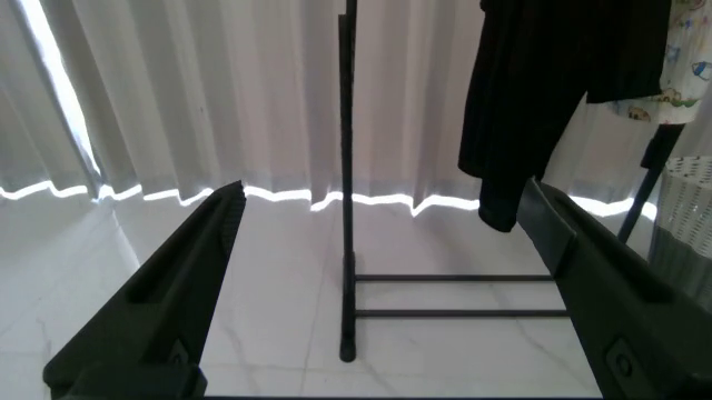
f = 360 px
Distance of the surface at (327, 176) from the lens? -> 1535 millimetres or so.
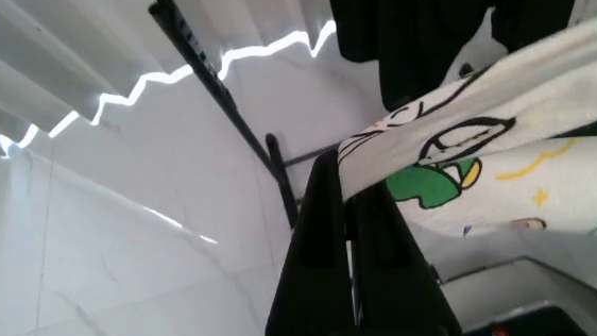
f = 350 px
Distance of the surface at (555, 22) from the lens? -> 451 millimetres or so.
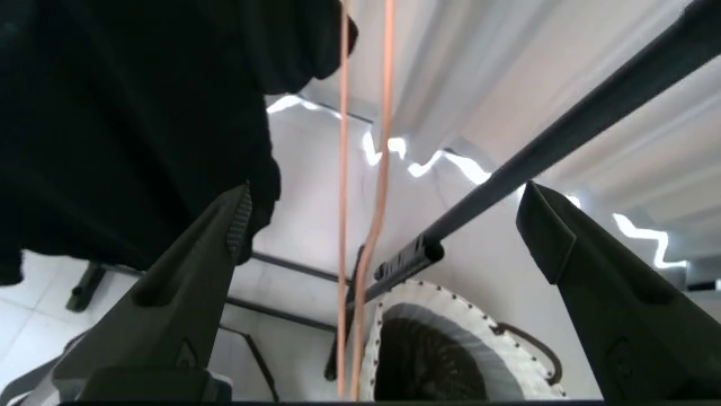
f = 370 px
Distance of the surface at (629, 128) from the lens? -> 965 millimetres or so.
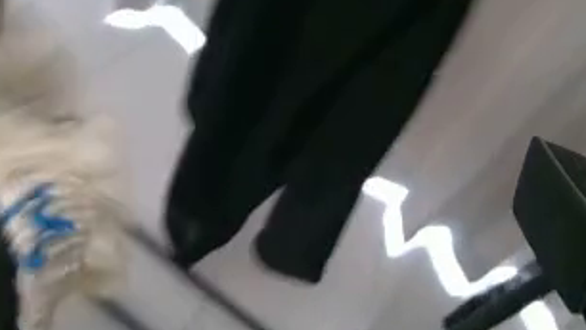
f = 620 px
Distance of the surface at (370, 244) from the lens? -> 1341 millimetres or so.
